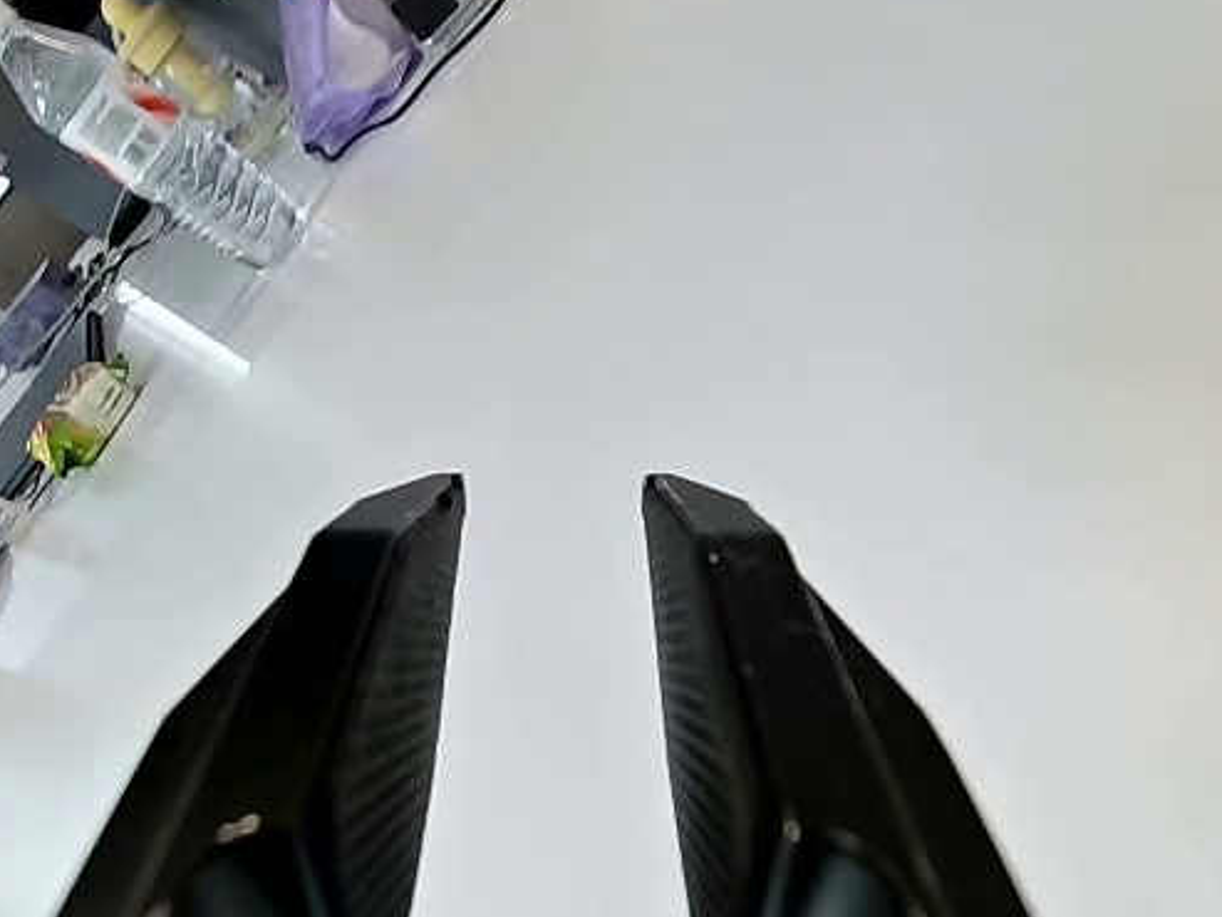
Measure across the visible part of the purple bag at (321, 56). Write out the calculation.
True span ≈ 10.9 cm
Endpoints: (287, 85), (385, 5)
Span in pixels = √((385 - 287)² + (85 - 5)²) = 127 px
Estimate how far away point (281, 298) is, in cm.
53.8
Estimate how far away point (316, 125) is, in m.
0.639
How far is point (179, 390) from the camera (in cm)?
58.1
